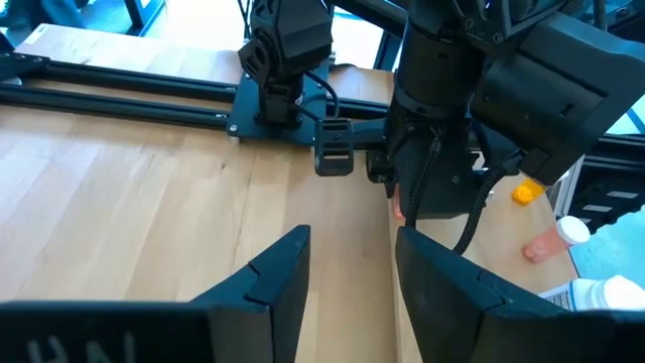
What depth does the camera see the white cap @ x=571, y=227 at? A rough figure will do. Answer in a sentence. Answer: Seen from the camera, the white cap @ x=571, y=227 lies at a depth of 30 cm.
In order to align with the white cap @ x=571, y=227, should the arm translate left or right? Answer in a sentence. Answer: Relative to my fingers, the white cap @ x=571, y=227 is on my right.
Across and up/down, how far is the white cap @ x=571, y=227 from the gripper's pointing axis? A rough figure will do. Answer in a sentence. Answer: The sideways and vertical offset from the gripper's axis to the white cap @ x=571, y=227 is 22 cm to the right and 8 cm down.
